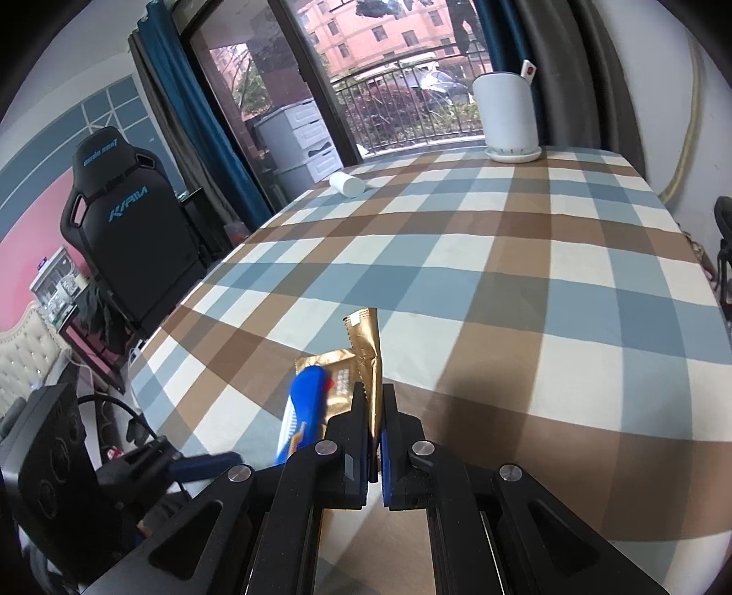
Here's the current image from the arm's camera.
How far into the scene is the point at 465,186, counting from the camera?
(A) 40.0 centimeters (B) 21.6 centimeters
A
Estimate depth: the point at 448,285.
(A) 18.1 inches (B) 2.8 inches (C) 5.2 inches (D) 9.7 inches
D
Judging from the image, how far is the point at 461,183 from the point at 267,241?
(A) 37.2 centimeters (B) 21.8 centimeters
A
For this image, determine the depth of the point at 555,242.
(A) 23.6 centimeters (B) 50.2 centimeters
A
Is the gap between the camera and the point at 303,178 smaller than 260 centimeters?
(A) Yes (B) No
A
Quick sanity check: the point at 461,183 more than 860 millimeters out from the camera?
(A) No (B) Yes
A
